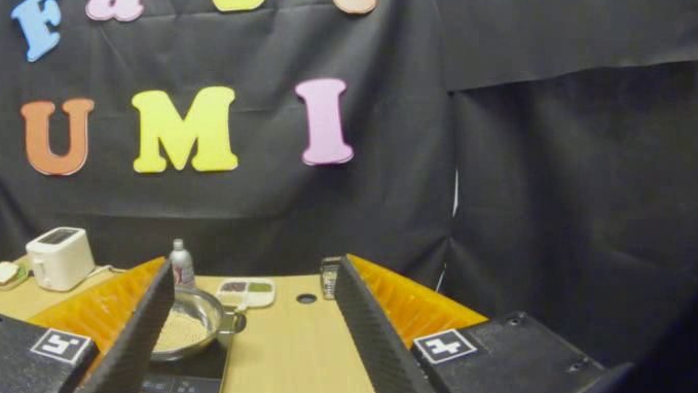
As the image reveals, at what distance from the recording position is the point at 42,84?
66.4 cm

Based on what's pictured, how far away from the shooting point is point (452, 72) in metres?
0.96

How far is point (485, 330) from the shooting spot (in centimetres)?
9.2

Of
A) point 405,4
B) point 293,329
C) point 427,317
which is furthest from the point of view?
point 405,4

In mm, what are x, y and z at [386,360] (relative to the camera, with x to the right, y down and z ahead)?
(17, 62, 96)

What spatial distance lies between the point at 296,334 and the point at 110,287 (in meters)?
0.63

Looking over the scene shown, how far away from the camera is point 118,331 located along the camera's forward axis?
8.1 cm

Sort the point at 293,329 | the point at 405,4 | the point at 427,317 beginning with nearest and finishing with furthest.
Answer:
1. the point at 427,317
2. the point at 293,329
3. the point at 405,4

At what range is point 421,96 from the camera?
3.295 feet

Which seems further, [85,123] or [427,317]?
[85,123]

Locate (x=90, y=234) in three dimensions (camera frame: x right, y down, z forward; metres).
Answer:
(-0.805, 0.185, 0.817)

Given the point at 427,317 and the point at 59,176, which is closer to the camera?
the point at 427,317

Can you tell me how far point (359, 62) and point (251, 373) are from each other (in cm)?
95.3

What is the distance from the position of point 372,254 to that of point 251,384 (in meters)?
0.65

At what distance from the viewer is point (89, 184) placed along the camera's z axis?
0.79m

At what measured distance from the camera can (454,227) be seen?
1.10 metres

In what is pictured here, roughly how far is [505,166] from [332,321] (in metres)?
0.64

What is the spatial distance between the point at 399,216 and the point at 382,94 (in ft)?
1.44

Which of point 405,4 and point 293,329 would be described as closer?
point 293,329

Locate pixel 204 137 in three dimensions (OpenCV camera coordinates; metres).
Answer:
(-0.420, -0.191, 0.873)

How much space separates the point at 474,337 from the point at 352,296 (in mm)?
66

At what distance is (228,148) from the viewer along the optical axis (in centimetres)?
89.6

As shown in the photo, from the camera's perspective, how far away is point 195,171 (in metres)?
0.88
